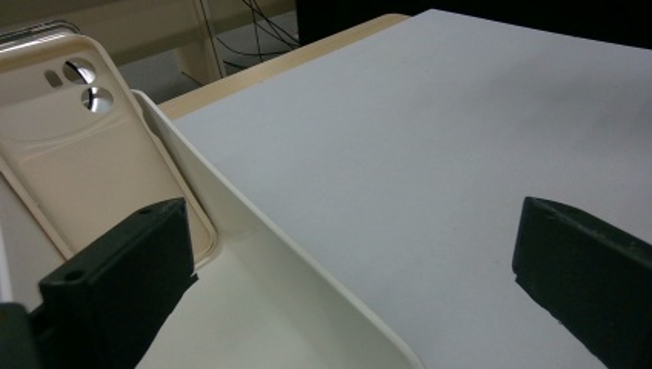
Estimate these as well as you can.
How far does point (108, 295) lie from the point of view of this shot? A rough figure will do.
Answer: 6cm from the camera.
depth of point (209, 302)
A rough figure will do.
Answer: That's 22cm.
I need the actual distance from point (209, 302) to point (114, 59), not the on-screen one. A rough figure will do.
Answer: I get 157cm.
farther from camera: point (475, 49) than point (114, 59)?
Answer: No
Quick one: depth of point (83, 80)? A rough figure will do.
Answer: It's about 22cm away.
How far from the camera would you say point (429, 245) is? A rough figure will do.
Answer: Maybe 24cm.
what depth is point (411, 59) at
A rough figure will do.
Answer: 48cm, roughly.
